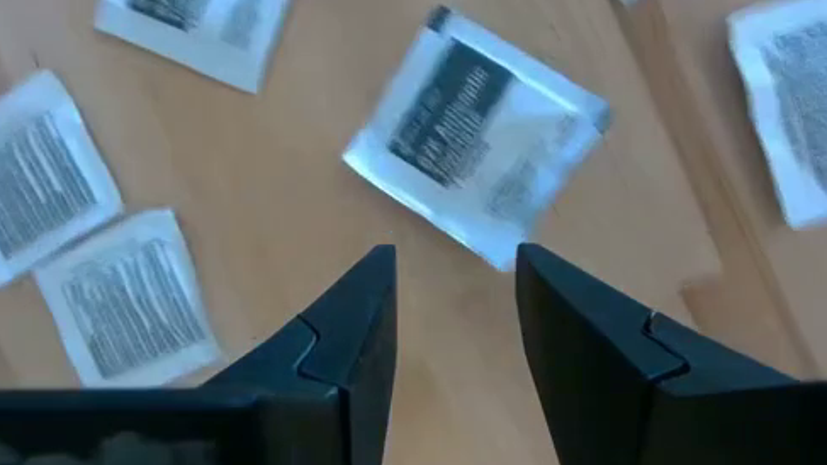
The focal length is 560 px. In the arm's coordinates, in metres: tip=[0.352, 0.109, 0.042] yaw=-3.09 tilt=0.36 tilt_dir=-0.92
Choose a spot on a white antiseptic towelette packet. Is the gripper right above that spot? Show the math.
White antiseptic towelette packet: at (17, 165)
Spot straight below the gripper: (490, 235)
Error right in the image ≈ -0.151 m
Error up in the image ≈ 0.019 m
Image right, in the arm's axes = (cos(yaw), sin(yaw)) = (cos(-3.09), sin(-3.09)) = (-0.999, -0.052)
Image up, in the arm's axes = (-sin(yaw), cos(yaw)) = (0.052, -0.999)
Move = error right × image right + error up × image up = -0.151 × (-0.999, -0.052) + 0.019 × (0.052, -0.999) = (0.152, -0.011) m
Target = tip + move = (0.352, 0.109) + (0.152, -0.011) = (0.504, 0.098) m
Length of the move = √(0.152² + (-0.011)²) = 0.152 m
Lined up (within 0.02 m)? 0.152 ≥ 0.02, so no
